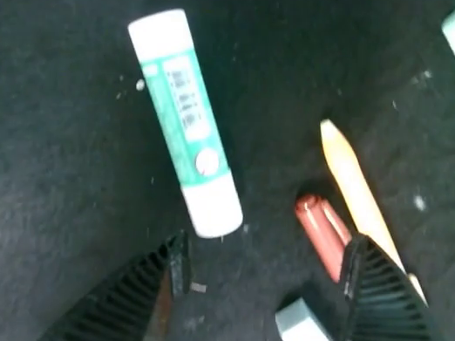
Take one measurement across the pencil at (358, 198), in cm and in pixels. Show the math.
Actual span: about 1.1 cm
Edges: (346, 204), (371, 192)
Span in the image = sqrt((371 - 346)^2 + (204 - 192)^2) = 28 px
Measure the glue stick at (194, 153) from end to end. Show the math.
Actual span: about 8.7 cm
Edges: (154, 14), (219, 236)
Span in the image = sqrt((219 - 154)^2 + (236 - 14)^2) = 231 px
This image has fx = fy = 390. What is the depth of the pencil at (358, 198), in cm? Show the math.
Depth = focal length * actual span / span in the image = 390 * 1.1 / 28 = 15.3 cm
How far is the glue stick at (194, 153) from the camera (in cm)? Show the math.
Depth = focal length * actual span / span in the image = 390 * 8.7 / 231 = 14.7 cm
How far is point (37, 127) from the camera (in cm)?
15.6
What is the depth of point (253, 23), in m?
0.150
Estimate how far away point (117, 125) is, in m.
0.158
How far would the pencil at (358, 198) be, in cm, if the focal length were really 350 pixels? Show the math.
Depth = focal length * actual span / span in the image = 350 * 1.1 / 28 = 13.8 cm
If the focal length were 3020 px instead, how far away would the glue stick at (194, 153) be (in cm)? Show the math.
Depth = focal length * actual span / span in the image = 3020 * 8.7 / 231 = 113.7 cm
